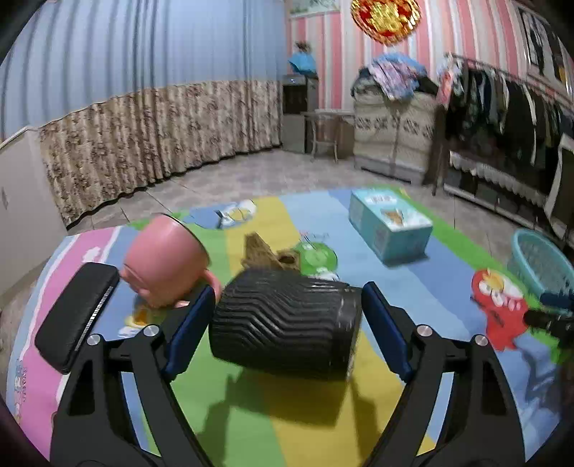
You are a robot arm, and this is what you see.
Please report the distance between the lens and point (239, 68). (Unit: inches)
80.1 in.

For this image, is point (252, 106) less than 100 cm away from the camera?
Nope.

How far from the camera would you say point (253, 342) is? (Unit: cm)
8.8 cm.

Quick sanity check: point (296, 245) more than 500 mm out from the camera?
Nope.

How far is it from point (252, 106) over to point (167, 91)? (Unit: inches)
42.9 in.

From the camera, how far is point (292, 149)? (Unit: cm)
275.7 cm.

